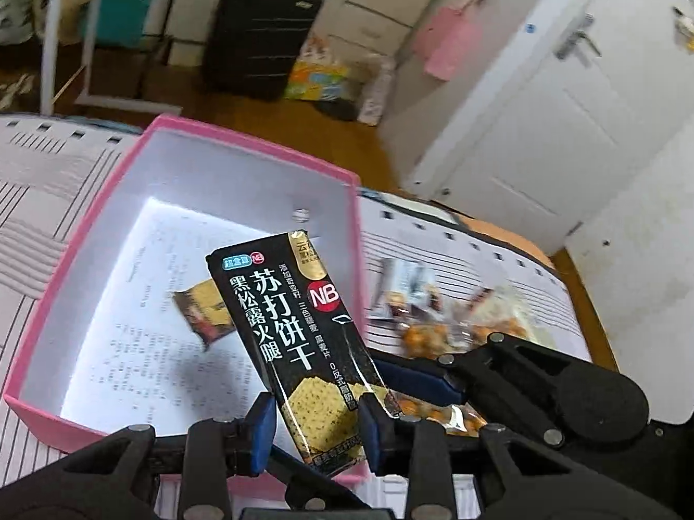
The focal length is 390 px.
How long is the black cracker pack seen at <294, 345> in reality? I'd guess 11.1 centimetres.
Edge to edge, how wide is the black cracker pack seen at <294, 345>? Around 4.9 centimetres, I'd say.
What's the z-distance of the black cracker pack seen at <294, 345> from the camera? Depth: 16.6 centimetres.
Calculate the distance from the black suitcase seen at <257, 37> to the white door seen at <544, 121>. roughly 112.6 centimetres
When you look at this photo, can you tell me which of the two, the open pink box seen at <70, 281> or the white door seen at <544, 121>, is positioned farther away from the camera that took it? The white door is deeper.
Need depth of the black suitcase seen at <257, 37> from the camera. I'd estimate 118.3 centimetres.
